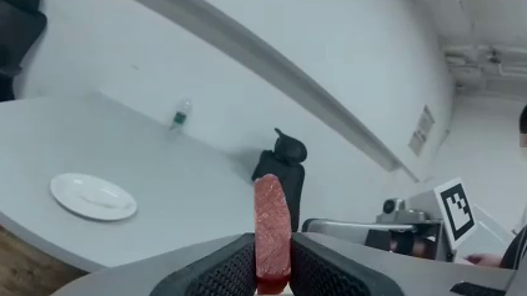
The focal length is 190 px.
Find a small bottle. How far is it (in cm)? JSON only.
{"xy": [179, 123], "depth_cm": 105.8}
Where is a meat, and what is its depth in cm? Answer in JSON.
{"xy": [272, 220], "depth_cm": 10.3}
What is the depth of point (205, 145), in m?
1.189
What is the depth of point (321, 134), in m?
1.548
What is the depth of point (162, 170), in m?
0.582
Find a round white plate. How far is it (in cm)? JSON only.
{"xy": [98, 204], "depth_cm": 28.5}
